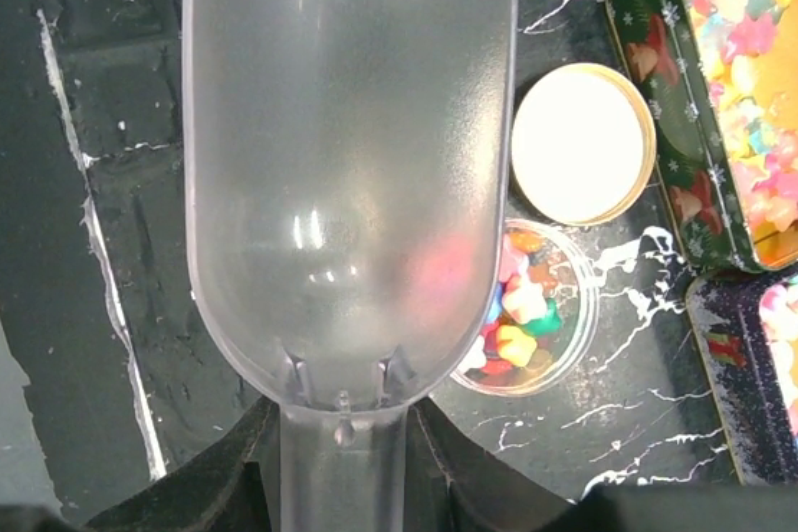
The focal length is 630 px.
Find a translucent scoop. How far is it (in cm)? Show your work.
Pixel: (350, 68)
Edges: (202, 312), (483, 312)
Size in pixels = 483 − 202 = 281 px
True size ≈ 5.5 cm
Depth = focal length × true size / size in pixels = 630 × 5.5 / 281 = 12.3 cm
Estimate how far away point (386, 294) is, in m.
0.120
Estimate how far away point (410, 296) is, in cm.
12.0
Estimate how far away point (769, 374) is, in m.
0.328
